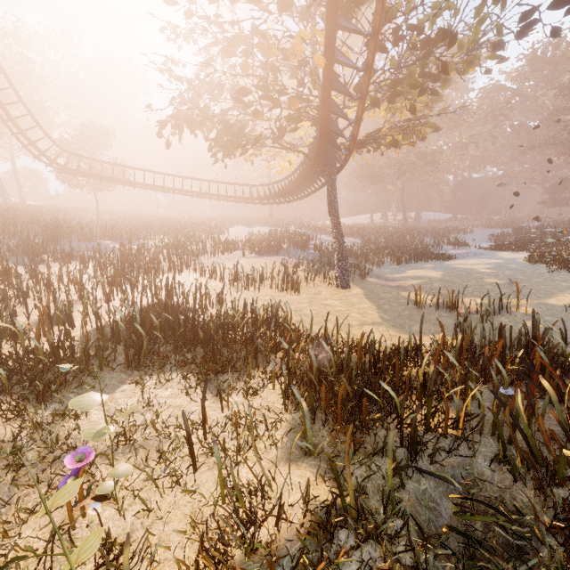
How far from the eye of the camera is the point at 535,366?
5.88 m

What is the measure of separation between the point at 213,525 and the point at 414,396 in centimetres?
468

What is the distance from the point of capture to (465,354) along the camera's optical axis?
755 cm

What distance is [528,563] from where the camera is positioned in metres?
3.13

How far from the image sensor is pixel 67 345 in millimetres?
8094

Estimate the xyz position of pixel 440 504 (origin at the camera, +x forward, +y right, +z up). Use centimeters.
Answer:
(436, 238, -336)

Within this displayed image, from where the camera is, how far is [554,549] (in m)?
3.15

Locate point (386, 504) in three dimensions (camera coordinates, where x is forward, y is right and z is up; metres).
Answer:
(3.53, 1.25, -2.72)

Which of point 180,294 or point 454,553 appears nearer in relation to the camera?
point 454,553

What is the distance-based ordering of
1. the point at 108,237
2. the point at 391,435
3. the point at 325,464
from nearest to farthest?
1. the point at 391,435
2. the point at 325,464
3. the point at 108,237

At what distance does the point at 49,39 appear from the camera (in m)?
52.0

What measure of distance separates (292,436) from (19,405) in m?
5.58

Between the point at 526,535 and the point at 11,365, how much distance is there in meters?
10.5

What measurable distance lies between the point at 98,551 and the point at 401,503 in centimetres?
395

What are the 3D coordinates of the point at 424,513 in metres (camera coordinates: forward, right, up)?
(4.06, 1.99, -3.26)

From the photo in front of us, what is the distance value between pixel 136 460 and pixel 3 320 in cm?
727

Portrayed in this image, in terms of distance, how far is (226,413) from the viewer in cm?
628

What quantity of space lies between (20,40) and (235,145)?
4543cm

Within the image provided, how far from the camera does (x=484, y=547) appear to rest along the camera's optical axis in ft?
12.3

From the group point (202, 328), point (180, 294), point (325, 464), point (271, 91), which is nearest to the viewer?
point (325, 464)

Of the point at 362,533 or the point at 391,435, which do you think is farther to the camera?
the point at 391,435

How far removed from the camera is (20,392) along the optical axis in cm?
596
